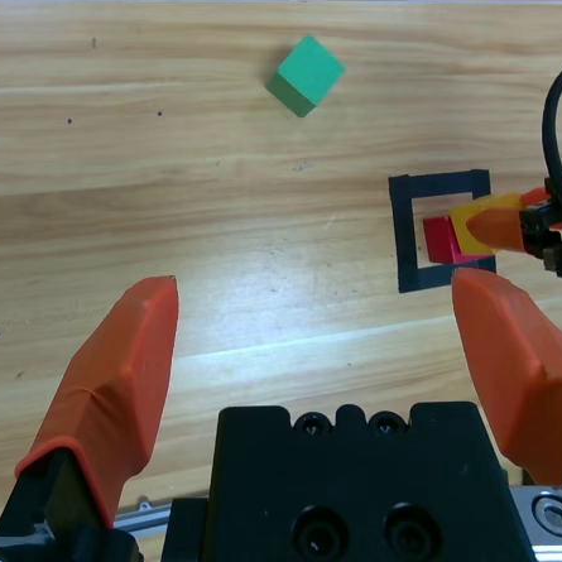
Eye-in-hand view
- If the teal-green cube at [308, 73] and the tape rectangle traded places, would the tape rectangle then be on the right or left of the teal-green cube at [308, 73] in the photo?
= left
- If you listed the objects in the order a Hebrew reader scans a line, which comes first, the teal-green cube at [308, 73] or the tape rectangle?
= the tape rectangle
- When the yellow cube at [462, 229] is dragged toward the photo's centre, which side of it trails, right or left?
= right
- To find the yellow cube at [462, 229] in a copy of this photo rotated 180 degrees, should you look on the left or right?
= left
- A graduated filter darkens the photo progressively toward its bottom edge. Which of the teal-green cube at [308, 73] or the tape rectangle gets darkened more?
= the tape rectangle
